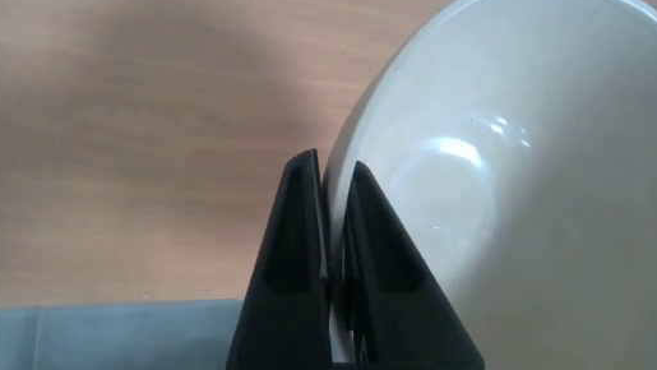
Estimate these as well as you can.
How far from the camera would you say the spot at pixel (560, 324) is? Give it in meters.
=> 0.157
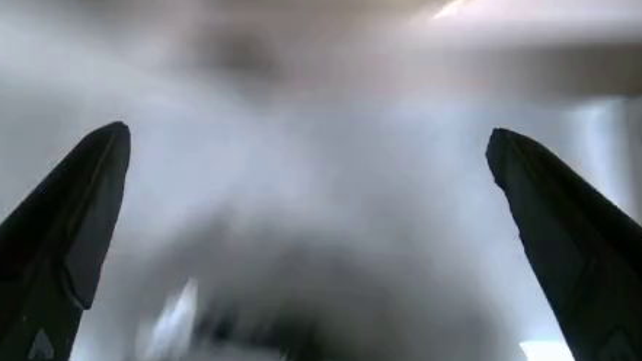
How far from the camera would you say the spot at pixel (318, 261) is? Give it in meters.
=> 0.728
